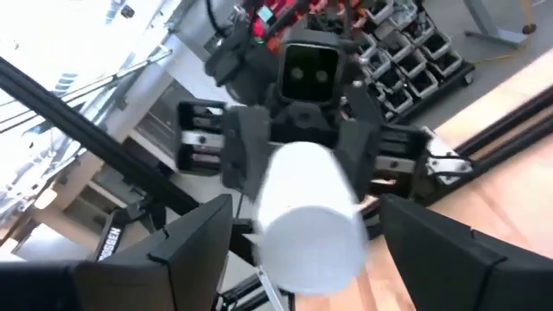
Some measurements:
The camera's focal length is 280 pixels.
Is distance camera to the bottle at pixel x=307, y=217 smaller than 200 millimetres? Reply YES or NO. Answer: YES
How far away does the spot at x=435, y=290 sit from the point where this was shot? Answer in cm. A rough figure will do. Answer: 7 centimetres
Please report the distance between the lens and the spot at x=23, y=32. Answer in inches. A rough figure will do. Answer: 124 inches
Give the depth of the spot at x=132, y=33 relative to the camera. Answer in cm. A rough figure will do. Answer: 432 centimetres
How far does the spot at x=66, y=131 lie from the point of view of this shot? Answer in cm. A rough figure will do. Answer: 46 centimetres
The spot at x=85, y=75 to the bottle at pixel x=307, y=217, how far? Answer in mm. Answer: 5135 millimetres
